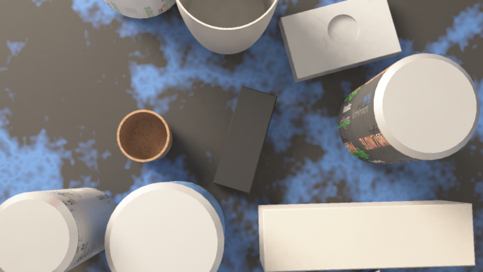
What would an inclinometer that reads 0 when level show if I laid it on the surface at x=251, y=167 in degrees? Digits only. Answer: 0
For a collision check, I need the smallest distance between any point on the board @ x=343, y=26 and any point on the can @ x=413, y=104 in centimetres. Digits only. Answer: 1.8
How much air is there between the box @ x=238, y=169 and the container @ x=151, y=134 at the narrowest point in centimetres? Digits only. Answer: 4.0
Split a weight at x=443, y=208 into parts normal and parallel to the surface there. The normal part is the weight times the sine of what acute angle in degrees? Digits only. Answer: 89
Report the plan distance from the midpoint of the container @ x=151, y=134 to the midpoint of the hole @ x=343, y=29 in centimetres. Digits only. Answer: 17.8
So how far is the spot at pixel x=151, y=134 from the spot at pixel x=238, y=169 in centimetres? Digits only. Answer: 7.9
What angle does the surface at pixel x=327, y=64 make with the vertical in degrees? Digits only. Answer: 90
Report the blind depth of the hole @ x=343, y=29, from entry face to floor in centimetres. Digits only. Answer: 0.3
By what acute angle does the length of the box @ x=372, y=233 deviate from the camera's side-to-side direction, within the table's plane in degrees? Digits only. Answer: 2
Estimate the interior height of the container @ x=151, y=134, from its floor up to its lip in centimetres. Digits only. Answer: 3.1
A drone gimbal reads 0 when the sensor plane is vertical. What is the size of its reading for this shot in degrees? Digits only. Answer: 86
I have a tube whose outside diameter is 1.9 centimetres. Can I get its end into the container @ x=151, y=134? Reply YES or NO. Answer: YES
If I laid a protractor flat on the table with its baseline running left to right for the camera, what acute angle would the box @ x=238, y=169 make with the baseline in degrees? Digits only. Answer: 74
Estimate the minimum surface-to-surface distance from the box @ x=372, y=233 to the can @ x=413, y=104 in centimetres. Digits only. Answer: 3.1
